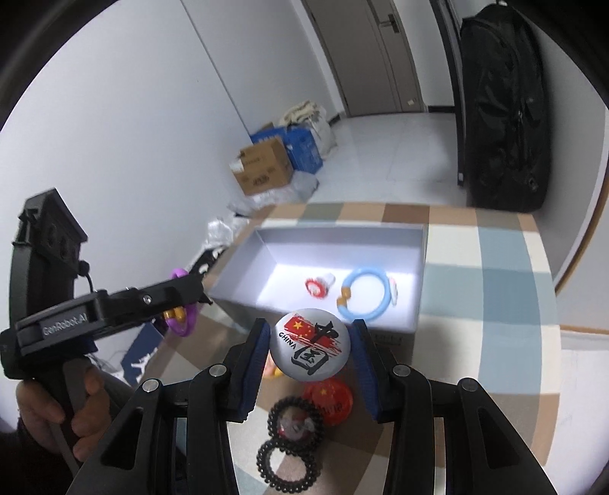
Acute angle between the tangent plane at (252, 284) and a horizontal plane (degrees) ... 88
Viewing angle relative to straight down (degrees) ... 51
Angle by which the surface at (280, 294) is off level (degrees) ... 2
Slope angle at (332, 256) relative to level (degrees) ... 86
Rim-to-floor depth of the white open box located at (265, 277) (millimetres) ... 59
